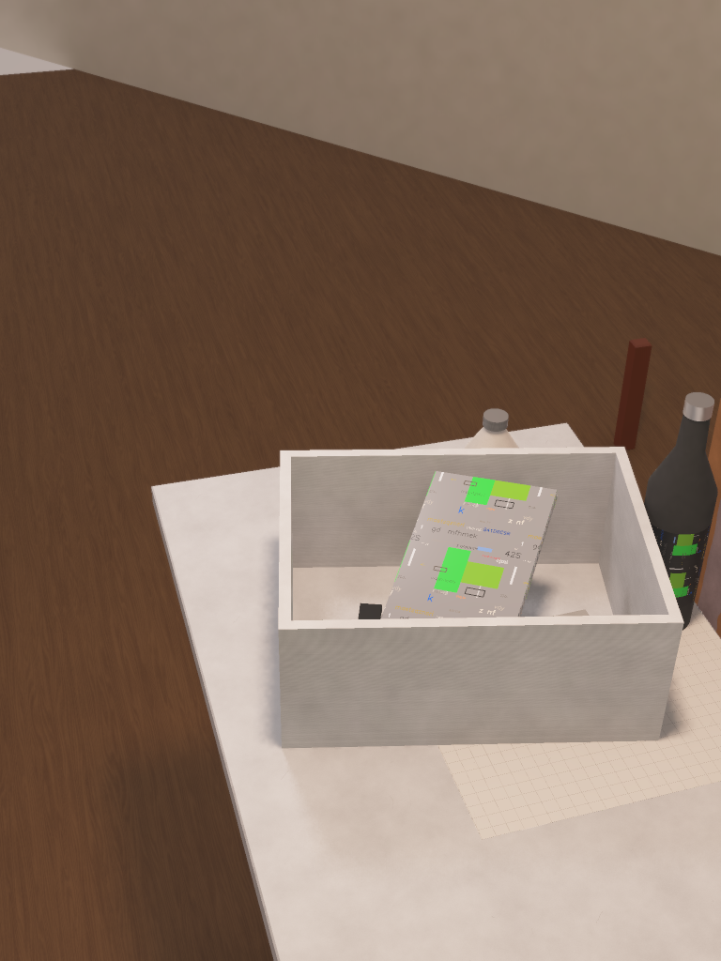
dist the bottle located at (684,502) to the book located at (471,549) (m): 0.23
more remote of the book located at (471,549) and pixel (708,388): pixel (708,388)
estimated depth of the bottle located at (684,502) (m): 1.47
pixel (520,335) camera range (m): 3.93
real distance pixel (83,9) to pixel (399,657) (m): 4.66
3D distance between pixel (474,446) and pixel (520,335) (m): 2.35
